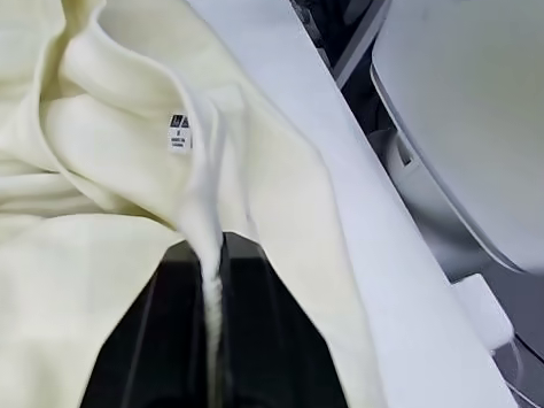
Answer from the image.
<question>Can you estimate how far the cloth at (46, 177) is from point (414, 104)? Answer in a sentence.</question>
<answer>They're about 16.7 cm apart.</answer>
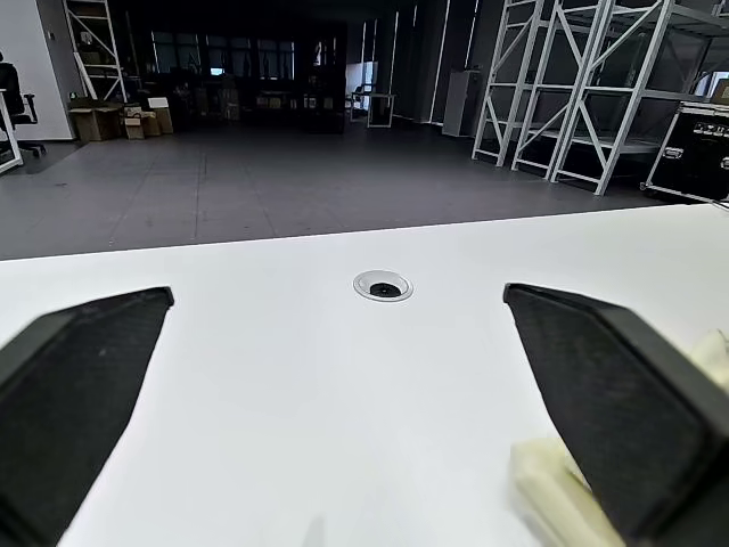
<question>Can you estimate how far point (678, 279) is from the shirt at (547, 472)? Answer in a sentence.</question>
<answer>They're about 37.9 cm apart.</answer>
